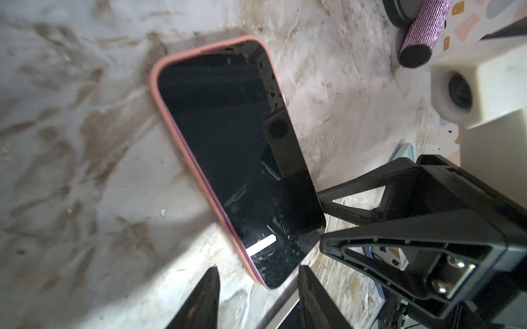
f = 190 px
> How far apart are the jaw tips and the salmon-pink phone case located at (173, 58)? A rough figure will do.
11 centimetres, roughly.
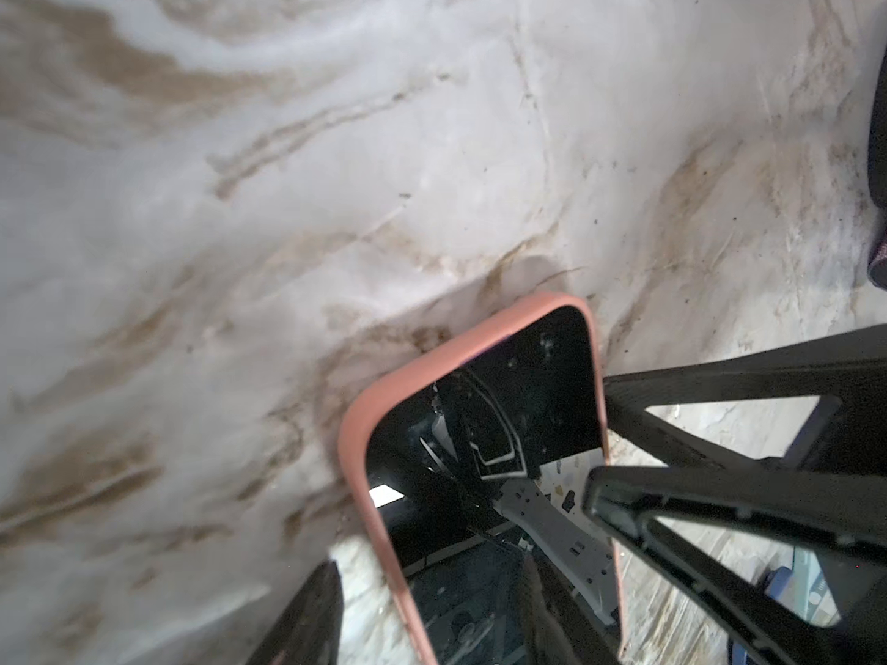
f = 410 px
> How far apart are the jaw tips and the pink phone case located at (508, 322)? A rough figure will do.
6 centimetres, roughly.
